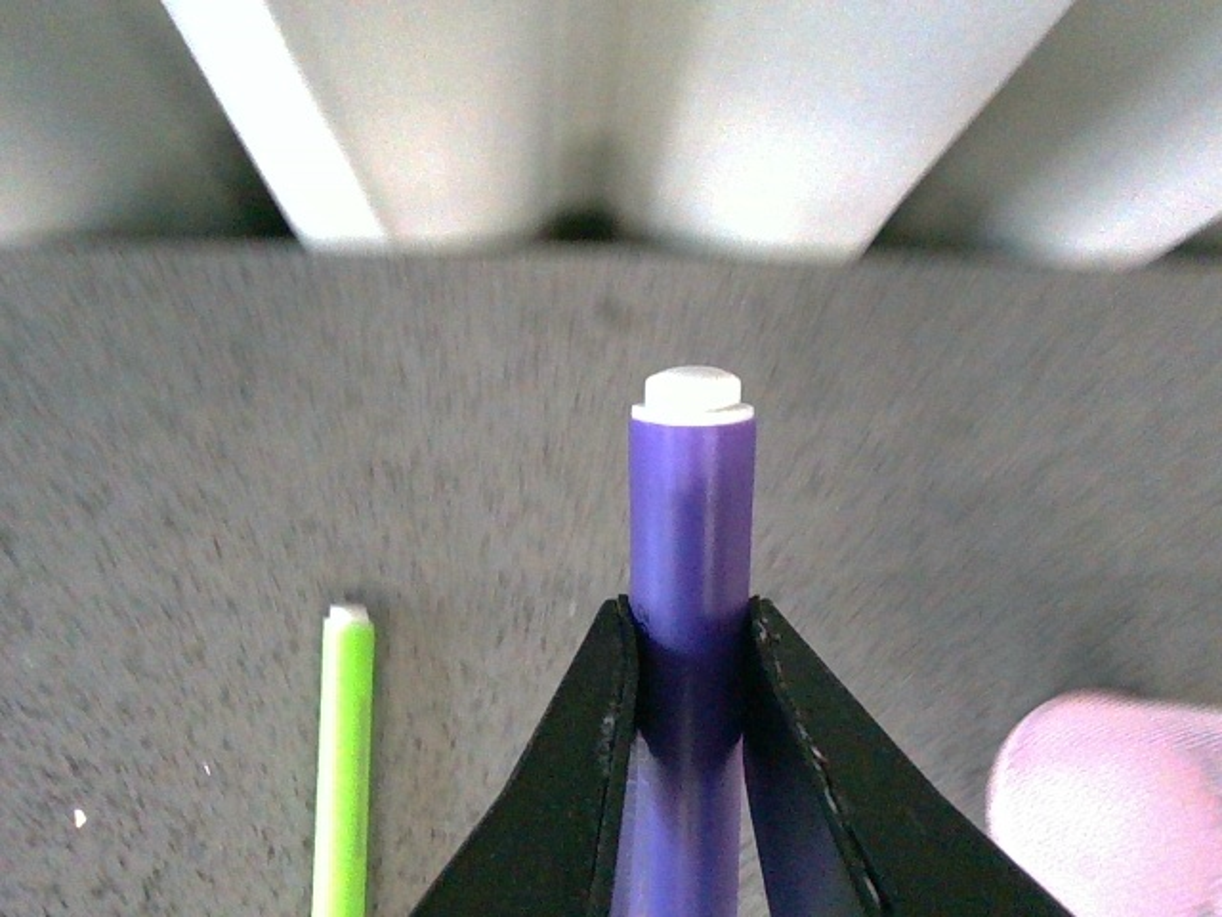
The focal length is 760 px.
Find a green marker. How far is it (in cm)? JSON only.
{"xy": [346, 711], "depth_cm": 22.4}
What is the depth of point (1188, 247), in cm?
30.8
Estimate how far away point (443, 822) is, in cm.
23.0
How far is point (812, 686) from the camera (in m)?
0.081
